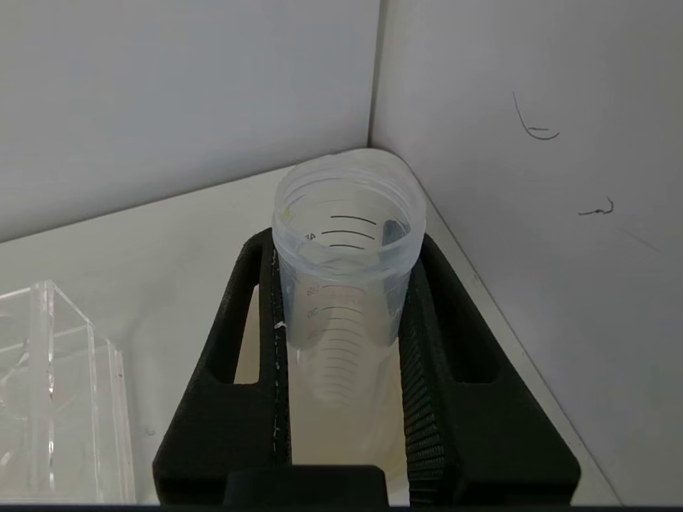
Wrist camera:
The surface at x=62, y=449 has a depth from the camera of 18.8 centimetres.
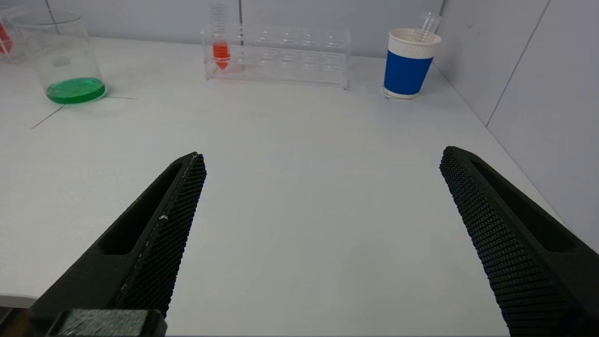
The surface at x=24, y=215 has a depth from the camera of 27.1 centimetres.
